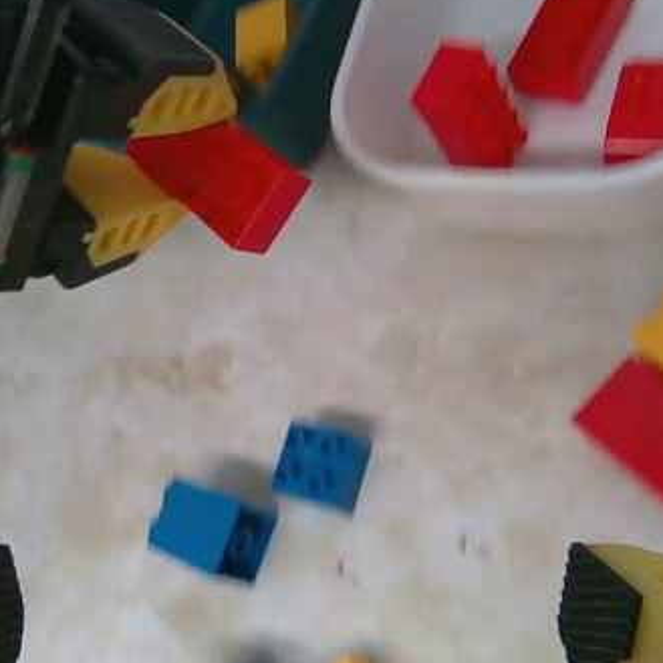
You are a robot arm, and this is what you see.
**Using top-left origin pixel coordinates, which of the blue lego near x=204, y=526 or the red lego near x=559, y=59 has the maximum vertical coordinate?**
The blue lego.

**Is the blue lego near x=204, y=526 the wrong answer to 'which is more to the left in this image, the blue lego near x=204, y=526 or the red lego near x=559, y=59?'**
No.

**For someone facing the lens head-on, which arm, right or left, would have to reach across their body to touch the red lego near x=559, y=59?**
Right.

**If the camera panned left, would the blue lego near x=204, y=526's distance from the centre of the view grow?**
No.

